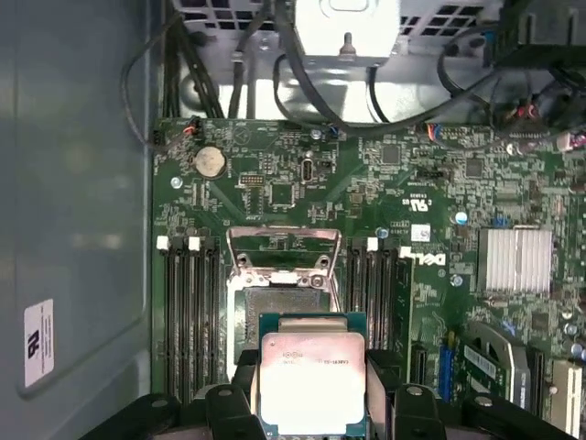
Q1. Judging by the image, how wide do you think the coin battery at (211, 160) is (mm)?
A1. ~22 millimeters

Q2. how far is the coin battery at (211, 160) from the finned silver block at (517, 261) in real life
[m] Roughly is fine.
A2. ~0.22 meters

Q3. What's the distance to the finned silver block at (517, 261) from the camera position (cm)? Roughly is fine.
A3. ~24 centimeters

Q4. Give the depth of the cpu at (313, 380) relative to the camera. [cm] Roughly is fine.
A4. ~15 centimeters

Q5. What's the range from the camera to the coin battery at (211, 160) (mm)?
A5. ~244 millimeters

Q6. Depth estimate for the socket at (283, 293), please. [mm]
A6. ~249 millimeters

